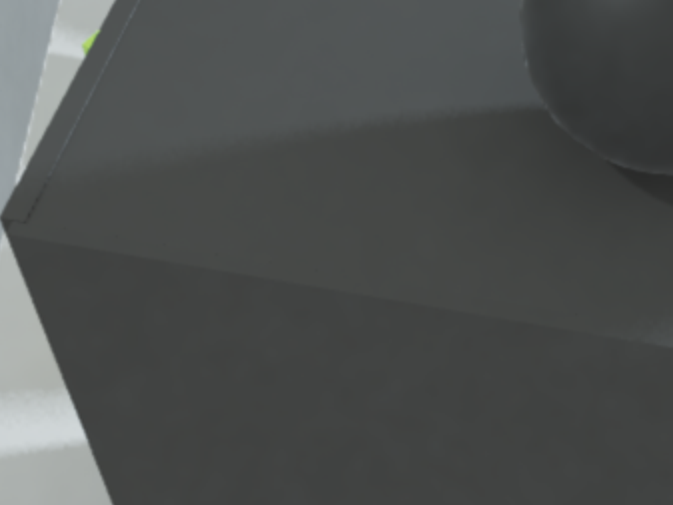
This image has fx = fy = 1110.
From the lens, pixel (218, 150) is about 25.3 centimeters away.
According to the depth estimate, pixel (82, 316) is 26.0 centimeters from the camera.
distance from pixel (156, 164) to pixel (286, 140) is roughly 2.9 centimeters
